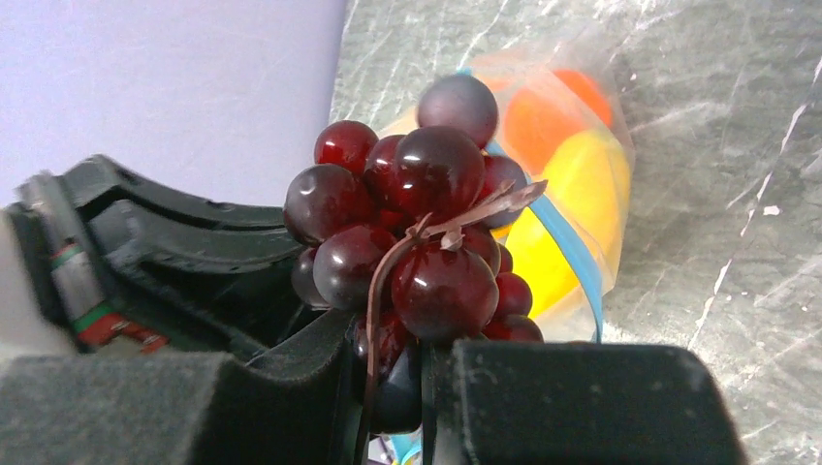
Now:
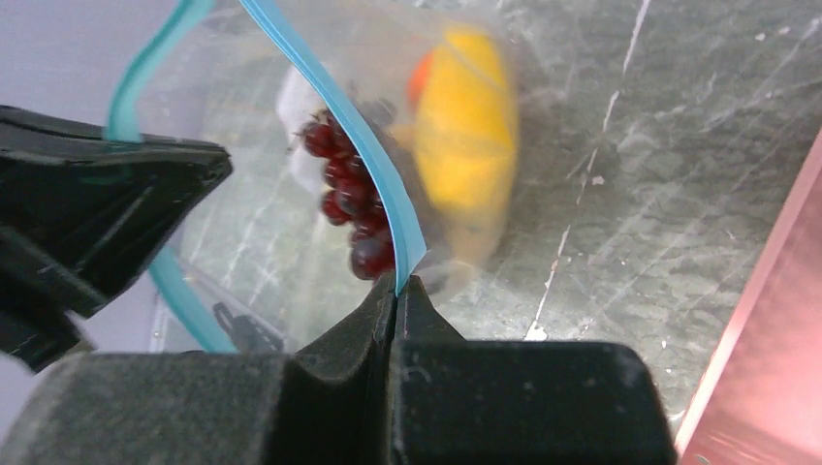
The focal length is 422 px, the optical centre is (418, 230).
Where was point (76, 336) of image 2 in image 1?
moved
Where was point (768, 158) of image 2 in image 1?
out of view
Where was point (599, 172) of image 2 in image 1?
[773, 201]
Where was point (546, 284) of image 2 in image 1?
[698, 322]
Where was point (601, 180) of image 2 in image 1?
[776, 210]
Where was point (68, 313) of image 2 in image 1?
moved
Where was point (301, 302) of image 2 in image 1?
hidden
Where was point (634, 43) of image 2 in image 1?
out of view
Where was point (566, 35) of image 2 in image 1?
[732, 38]
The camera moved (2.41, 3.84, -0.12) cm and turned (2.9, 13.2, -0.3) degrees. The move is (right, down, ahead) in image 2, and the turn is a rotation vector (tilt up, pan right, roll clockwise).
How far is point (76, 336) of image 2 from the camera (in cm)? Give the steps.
Same point in image 1: it moved, so can't triangulate
Estimated depth ≈ 14.4 cm
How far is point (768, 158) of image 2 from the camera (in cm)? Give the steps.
Same point in image 1: out of view, so can't triangulate
Estimated depth ≈ 24.9 cm
